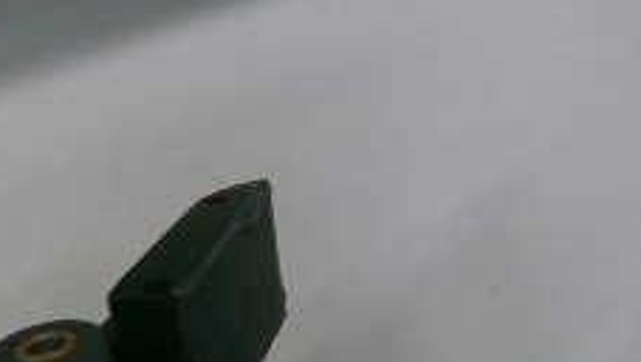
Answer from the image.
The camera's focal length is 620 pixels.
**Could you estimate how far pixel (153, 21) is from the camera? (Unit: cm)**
19.3

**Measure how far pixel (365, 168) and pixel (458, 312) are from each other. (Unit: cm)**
4.7

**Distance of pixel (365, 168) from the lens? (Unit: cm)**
16.9

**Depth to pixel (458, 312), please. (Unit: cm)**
14.7

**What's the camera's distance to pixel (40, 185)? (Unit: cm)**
16.2

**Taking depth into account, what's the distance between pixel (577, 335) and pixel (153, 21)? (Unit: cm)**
14.8

